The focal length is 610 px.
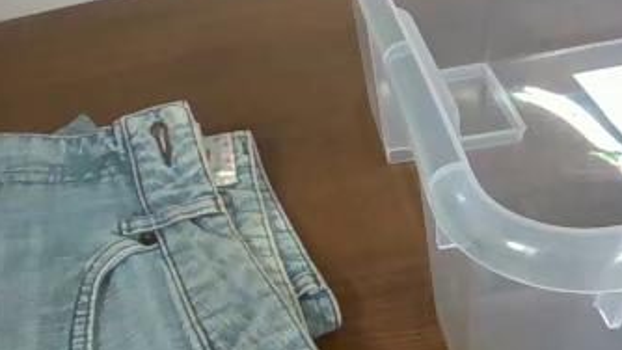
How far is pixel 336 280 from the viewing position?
0.966 ft

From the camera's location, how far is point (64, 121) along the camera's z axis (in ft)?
1.419

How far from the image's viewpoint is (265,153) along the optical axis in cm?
37.3

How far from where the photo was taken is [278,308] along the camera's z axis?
0.248m

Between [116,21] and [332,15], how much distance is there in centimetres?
20.6

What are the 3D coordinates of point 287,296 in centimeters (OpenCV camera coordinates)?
(-1.0, 5.2, 25.8)

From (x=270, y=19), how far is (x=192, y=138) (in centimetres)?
21.4

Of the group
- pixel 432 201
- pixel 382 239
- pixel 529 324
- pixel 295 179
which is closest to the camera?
pixel 432 201

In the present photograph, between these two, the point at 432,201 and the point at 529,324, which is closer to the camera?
the point at 432,201

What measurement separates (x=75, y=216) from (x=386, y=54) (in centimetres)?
19.2

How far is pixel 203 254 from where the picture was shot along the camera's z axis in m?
0.278

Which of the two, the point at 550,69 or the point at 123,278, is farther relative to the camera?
the point at 550,69

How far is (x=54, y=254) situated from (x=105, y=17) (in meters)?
0.345

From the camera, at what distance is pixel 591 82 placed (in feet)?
1.220

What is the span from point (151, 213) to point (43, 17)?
1.266ft

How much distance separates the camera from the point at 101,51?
0.510 metres

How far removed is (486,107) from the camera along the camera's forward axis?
14.47 inches

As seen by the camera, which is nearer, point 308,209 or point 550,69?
point 308,209

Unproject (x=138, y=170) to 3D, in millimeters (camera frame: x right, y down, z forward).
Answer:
(-93, -3, 318)

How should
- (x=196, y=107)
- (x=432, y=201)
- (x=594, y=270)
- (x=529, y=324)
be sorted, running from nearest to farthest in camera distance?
(x=594, y=270), (x=432, y=201), (x=529, y=324), (x=196, y=107)

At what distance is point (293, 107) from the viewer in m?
0.407

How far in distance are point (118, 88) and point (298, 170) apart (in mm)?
186

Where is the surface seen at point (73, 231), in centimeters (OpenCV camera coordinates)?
(-12.0, 2.9, 29.3)
